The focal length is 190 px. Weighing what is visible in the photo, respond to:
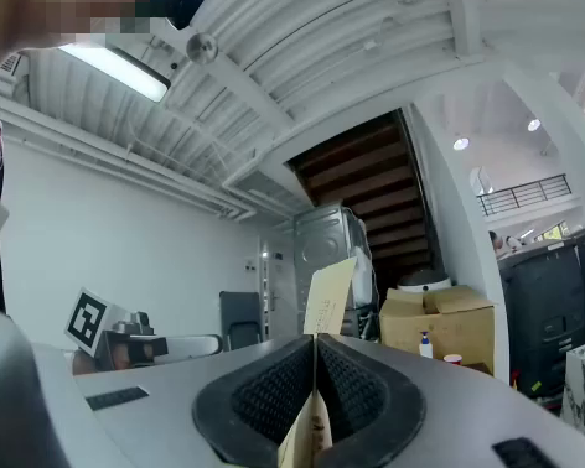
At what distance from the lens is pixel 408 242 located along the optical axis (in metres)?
2.26

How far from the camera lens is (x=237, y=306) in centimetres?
234.6

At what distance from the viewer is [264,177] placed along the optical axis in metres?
2.44

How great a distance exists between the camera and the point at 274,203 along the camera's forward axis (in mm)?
2599

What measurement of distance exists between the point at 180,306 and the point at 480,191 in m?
8.62

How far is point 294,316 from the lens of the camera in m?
3.20

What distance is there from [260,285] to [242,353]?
3.00 m

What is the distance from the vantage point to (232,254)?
2759 mm

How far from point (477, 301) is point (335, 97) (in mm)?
1768

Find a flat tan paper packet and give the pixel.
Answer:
(331, 290)

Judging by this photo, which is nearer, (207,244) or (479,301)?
(479,301)

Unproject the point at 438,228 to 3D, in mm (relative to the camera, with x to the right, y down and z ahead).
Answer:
(1854, -83, 1963)

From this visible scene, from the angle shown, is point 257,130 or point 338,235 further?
point 257,130

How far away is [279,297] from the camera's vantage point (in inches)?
122.63

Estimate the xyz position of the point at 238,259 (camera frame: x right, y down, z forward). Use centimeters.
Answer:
(-81.6, 37.8, 281.1)

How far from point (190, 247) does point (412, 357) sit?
8.658 feet

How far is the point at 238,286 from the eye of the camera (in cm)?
266.4

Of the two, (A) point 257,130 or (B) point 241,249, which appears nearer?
(A) point 257,130
